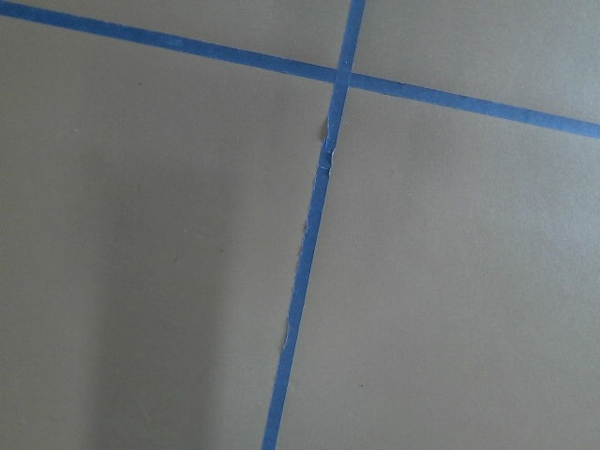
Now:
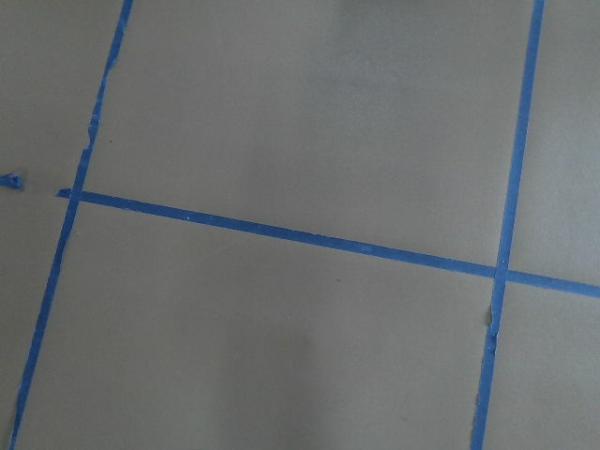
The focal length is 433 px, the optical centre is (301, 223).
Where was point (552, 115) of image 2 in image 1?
out of view
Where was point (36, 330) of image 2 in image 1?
out of view
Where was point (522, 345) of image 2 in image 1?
[361, 164]
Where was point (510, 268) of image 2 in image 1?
[354, 71]
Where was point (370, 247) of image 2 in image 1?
[181, 41]
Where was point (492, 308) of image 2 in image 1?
[329, 120]
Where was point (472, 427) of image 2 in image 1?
[299, 257]
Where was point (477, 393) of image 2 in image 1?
[306, 219]
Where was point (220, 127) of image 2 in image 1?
out of view
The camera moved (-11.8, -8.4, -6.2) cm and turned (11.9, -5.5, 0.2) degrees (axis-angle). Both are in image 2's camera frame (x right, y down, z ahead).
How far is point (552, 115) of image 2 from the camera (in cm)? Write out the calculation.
In image 1: out of view, so can't triangulate
Estimated depth ≈ 40.4 cm
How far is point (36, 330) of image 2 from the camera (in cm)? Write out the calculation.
In image 1: out of view, so can't triangulate
Estimated depth ≈ 40.4 cm
